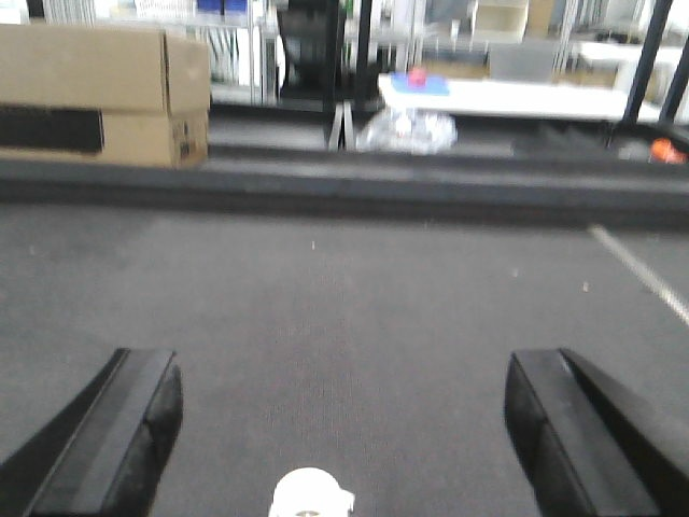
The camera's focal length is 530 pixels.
the point at x=454, y=422 → the white table located at x=506, y=96 length (centimeters)	197
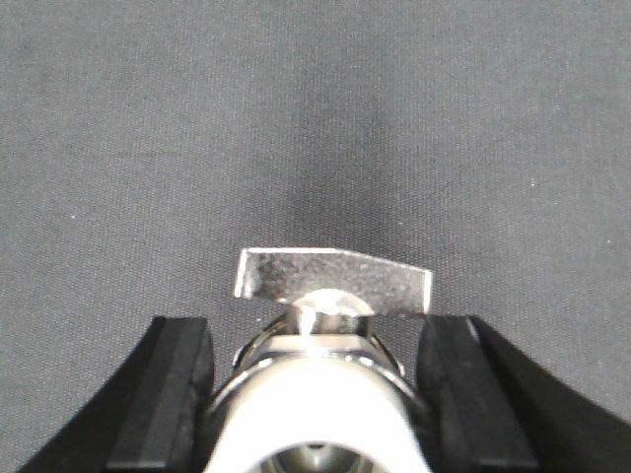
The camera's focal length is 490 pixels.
the point at x=418, y=249 → the valve located at x=315, y=415 length (centimeters)	20
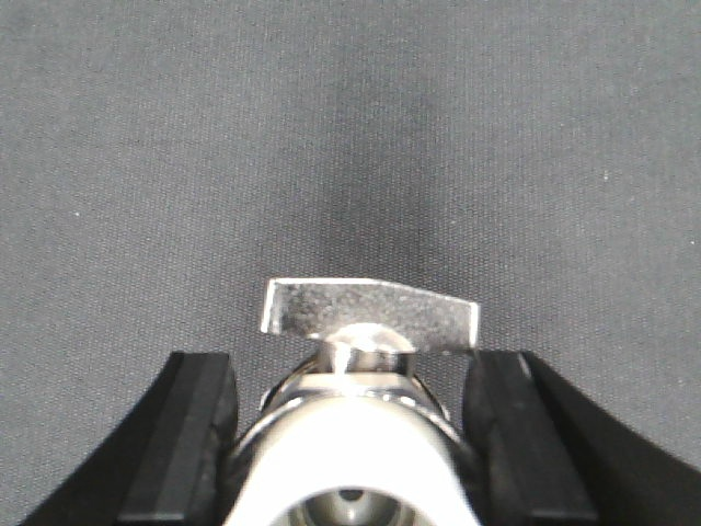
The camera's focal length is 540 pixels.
the dark woven conveyor located at x=351, y=132 → the valve located at x=351, y=439 length (centimeters)	22
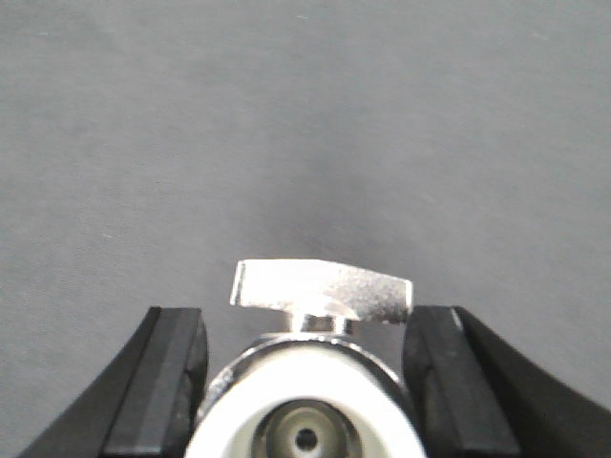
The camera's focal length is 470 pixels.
the point at x=220, y=136 → the belt located at x=286, y=114 length (centimeters)	7
